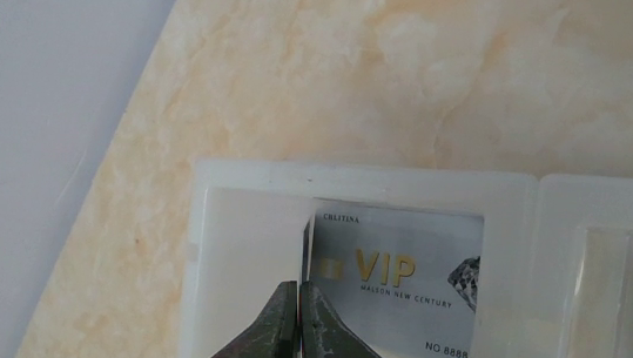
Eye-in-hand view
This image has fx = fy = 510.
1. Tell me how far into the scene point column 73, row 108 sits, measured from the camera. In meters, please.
around 0.348 meters
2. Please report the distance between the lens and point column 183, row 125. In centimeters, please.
around 32.3 centimeters
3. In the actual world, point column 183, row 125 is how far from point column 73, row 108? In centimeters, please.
around 8.6 centimeters
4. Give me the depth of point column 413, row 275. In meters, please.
around 0.182 meters
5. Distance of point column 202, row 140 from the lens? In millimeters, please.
around 310 millimeters
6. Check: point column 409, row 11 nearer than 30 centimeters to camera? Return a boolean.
true
